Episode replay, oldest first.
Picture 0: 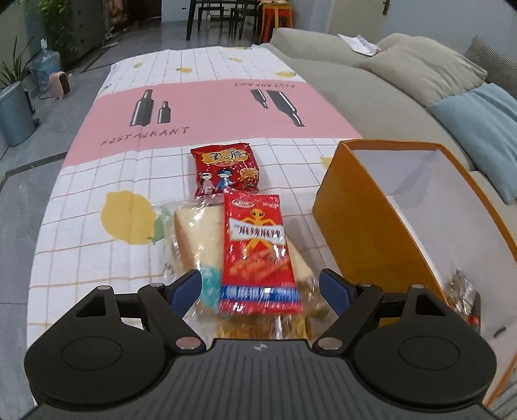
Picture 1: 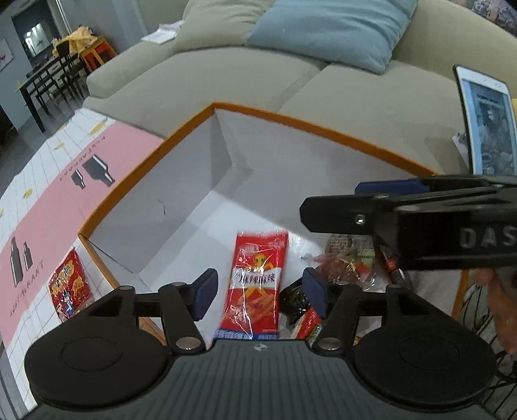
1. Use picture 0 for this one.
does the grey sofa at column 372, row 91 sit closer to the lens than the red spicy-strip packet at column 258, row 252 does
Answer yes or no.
no
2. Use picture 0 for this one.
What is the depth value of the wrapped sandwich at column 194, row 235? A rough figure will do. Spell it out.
eight inches
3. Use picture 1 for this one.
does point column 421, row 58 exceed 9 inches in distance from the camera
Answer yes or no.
yes
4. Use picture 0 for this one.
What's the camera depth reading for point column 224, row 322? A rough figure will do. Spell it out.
seven inches
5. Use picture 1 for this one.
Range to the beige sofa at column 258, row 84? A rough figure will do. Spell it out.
nineteen inches
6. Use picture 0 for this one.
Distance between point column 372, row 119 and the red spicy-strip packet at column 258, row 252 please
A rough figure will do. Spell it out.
twenty inches
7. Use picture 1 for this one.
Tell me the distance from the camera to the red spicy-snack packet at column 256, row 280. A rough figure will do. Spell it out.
nine inches
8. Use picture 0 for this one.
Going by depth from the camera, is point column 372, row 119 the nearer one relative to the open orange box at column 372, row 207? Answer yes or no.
no
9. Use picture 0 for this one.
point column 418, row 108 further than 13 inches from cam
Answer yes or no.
yes
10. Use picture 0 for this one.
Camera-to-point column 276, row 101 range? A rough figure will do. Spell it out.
twenty inches
